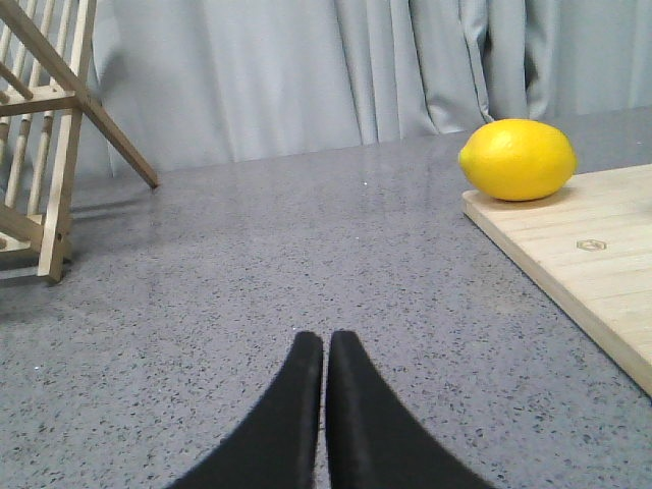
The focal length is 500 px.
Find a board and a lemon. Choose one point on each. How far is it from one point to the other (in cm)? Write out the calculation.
Board: at (581, 239), depth ≈ 33.1 cm
Lemon: at (514, 158), depth ≈ 36.9 cm
Offset across the image ≈ 6.5 cm
Depth offset = 36.9 − 33.1 = 3.8 cm
Distance = √(offset across the image² + depth offset²) = √(6.5² + 3.8²) = 7.5 cm
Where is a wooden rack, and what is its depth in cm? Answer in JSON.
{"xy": [53, 89], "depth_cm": 49.0}
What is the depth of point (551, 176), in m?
0.376
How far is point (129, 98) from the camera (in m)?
0.714
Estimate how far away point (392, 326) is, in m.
0.297
